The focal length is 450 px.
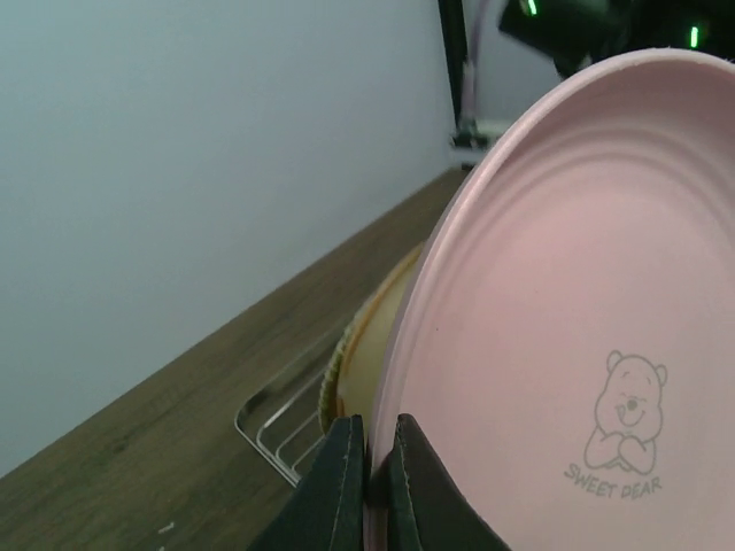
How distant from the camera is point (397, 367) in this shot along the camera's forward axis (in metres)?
0.08

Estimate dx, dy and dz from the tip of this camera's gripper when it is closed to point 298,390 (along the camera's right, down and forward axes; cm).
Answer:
(-8.6, 9.3, 42.2)

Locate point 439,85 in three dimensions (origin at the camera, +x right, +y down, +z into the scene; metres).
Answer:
(0.123, -0.356, 0.822)

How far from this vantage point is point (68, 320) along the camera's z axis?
52.5 centimetres

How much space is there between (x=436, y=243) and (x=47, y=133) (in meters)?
0.53

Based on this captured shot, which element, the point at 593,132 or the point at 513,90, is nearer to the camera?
the point at 593,132

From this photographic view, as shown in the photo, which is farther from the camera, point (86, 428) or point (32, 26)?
point (86, 428)

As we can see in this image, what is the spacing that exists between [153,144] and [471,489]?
0.55 metres

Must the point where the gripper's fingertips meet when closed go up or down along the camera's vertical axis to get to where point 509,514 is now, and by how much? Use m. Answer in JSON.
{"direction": "down", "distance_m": 0.028}

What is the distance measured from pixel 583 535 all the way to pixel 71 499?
534 mm

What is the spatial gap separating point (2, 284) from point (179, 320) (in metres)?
0.20

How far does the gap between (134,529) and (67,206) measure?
344mm

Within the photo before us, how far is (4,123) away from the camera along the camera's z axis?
43.6 cm

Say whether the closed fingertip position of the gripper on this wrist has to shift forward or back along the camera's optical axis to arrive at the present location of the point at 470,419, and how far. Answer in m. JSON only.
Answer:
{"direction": "forward", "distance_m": 0.020}

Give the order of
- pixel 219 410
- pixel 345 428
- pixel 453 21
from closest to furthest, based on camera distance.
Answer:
pixel 345 428, pixel 219 410, pixel 453 21

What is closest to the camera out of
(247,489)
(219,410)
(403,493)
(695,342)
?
(403,493)

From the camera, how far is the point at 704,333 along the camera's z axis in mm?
147

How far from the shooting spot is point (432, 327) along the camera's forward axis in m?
0.11

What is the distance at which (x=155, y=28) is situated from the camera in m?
0.50

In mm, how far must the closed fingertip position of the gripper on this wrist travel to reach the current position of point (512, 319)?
51

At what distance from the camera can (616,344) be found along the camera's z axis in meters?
0.13

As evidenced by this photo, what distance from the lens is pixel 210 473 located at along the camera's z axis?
1.486 ft

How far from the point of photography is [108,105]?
0.49 m

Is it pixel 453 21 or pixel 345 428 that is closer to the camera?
pixel 345 428

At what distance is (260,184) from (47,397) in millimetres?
376

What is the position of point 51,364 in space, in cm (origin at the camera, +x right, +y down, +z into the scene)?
(-38.0, 10.1, 52.6)

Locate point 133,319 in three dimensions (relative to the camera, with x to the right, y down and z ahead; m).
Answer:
(-0.308, 0.052, 0.576)
